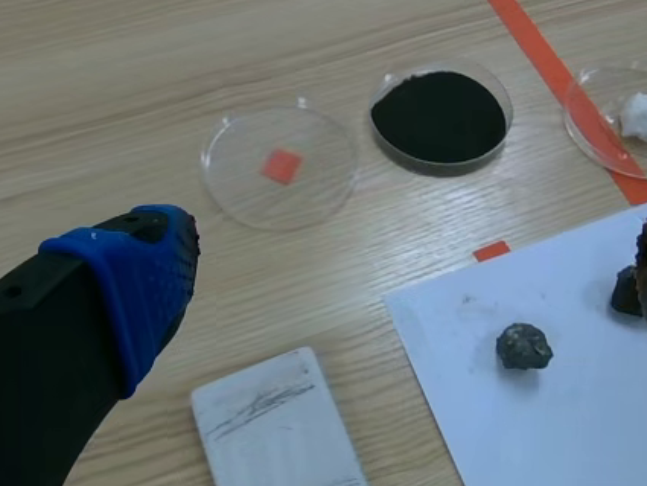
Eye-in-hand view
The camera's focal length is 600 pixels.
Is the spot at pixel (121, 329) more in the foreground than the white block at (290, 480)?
yes
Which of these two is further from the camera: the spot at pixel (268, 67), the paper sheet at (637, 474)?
spot at pixel (268, 67)
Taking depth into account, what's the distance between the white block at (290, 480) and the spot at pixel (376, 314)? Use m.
0.093
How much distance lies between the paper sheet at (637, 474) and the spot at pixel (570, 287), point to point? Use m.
0.097
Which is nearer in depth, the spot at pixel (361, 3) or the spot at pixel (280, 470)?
spot at pixel (280, 470)
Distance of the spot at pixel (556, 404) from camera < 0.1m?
no
